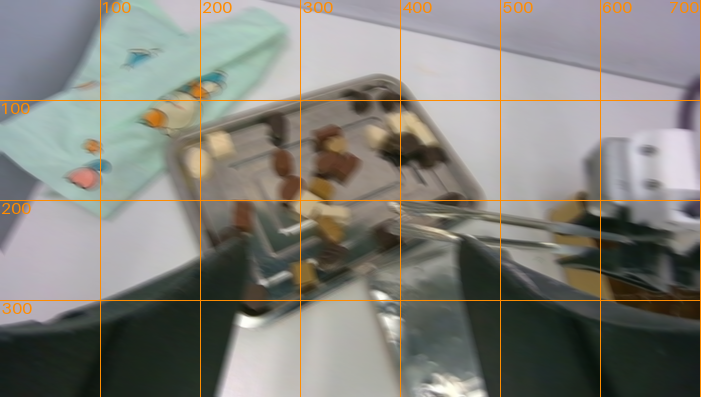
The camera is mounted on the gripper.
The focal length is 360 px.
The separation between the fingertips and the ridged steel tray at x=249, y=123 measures 364 mm.
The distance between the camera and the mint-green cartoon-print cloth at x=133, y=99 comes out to 413 mm.
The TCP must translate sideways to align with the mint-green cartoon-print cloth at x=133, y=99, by 256 mm to the left.
